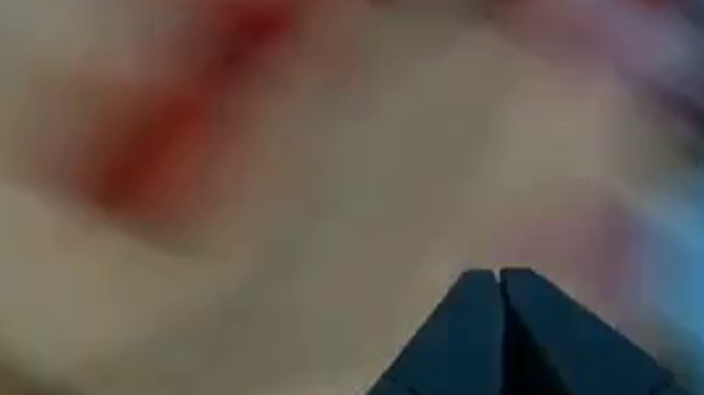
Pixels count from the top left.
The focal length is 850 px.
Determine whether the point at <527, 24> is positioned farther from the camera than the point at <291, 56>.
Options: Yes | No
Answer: Yes
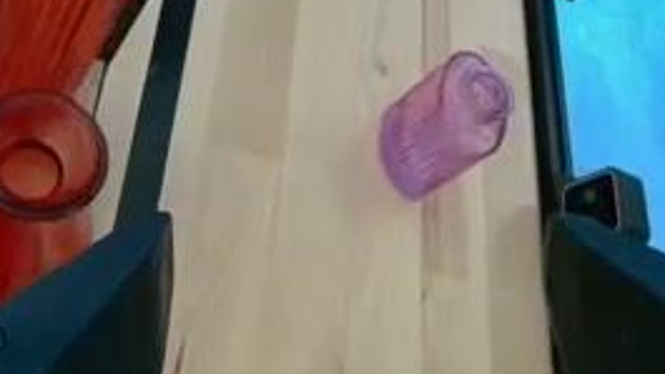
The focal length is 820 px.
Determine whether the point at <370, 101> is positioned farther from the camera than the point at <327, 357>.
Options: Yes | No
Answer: Yes
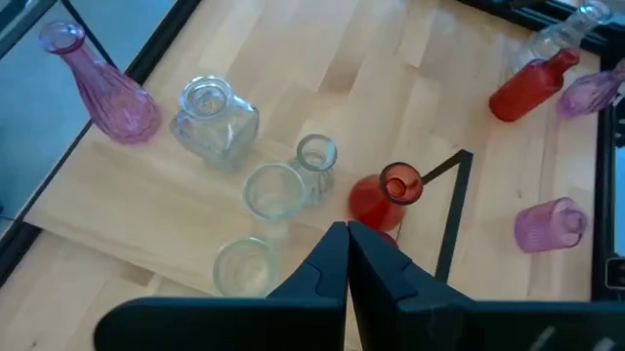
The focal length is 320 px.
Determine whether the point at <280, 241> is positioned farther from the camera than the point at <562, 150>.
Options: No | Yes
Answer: No
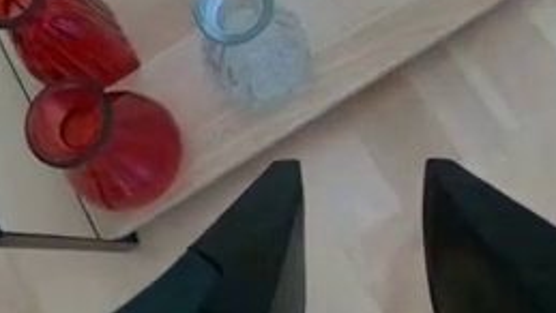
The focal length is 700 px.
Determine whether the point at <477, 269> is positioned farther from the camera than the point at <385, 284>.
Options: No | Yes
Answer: No
